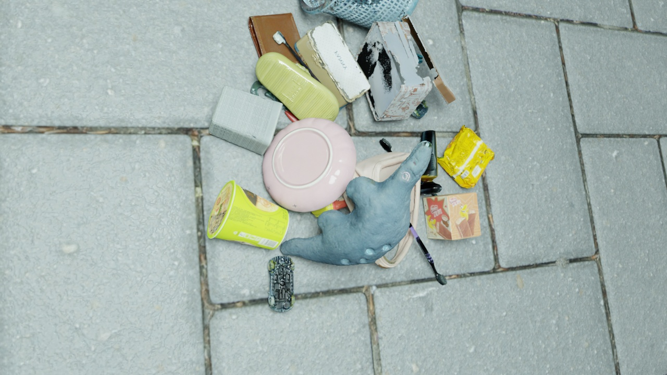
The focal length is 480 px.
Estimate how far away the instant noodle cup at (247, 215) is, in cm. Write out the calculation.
Edges: (213, 205), (285, 234)
Physical size across the line of sight ≈ 14.3 cm
Apparent size = √((285 − 213)² + (234 − 205)²) = 78 px
Depth = focal length × physical size ÷ apparent size = 480 × 14.3 ÷ 78 = 88.0 cm
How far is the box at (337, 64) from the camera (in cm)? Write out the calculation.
Edges: (311, 29), (353, 101)
Physical size across the line of sight ≈ 17.5 cm
Apparent size = √((353 − 311)² + (101 − 29)²) = 83 px
Depth = focal length × physical size ÷ apparent size = 480 × 17.5 ÷ 83 = 101.2 cm
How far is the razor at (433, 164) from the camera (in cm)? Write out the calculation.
Edges: (431, 130), (431, 195)
Physical size across the line of sight ≈ 14.5 cm
Apparent size = 195 − 130 = 65 px
Depth = focal length × physical size ÷ apparent size = 480 × 14.5 ÷ 65 = 107.1 cm
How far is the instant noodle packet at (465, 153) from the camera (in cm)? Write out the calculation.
Edges: (481, 139), (451, 177)
Physical size across the line of sight ≈ 11.3 cm
Apparent size = √((481 − 451)² + (177 − 139)²) = 48 px
Depth = focal length × physical size ÷ apparent size = 480 × 11.3 ÷ 48 = 113.0 cm
